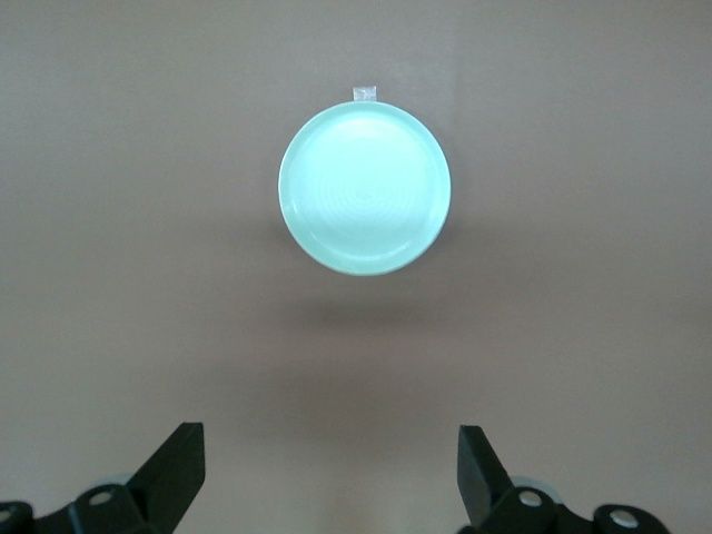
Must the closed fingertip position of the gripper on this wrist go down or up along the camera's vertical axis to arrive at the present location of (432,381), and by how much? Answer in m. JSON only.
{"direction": "down", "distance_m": 0.075}

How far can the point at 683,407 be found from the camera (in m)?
0.540

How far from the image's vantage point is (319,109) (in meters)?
0.457

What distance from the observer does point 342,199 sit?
18.93 inches

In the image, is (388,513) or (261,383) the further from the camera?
(388,513)

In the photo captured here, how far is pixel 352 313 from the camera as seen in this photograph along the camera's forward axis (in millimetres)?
521

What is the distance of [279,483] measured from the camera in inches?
23.55

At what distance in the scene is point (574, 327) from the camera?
515 mm

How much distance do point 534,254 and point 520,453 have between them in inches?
10.72

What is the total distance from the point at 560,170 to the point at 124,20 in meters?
0.483

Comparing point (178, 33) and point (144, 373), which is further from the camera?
point (144, 373)

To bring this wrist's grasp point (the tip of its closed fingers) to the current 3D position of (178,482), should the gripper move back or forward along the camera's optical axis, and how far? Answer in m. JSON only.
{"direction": "back", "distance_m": 0.036}

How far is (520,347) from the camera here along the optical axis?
0.525 metres

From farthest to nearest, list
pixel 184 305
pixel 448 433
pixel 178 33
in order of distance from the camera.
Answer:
pixel 448 433 > pixel 184 305 > pixel 178 33

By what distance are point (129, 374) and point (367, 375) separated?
12.21 inches

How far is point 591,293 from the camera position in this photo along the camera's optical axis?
1.645 feet

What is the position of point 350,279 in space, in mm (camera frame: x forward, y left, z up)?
(510, 10, -9)

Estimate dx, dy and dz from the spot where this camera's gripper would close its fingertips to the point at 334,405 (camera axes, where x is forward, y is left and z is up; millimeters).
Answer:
(394, 22, -111)

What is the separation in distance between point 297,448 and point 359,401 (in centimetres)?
11.4

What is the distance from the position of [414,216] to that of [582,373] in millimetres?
290

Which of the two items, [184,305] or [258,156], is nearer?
[258,156]

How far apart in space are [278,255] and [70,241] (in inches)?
9.86

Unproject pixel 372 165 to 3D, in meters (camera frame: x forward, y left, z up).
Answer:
(0.468, -0.014, 0.116)

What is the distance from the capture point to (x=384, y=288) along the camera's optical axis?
0.511 m

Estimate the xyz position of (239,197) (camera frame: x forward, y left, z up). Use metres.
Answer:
(0.487, 0.135, 0.084)

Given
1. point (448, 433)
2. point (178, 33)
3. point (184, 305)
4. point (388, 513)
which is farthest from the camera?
point (388, 513)

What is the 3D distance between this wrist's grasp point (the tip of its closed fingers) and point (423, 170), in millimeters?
356
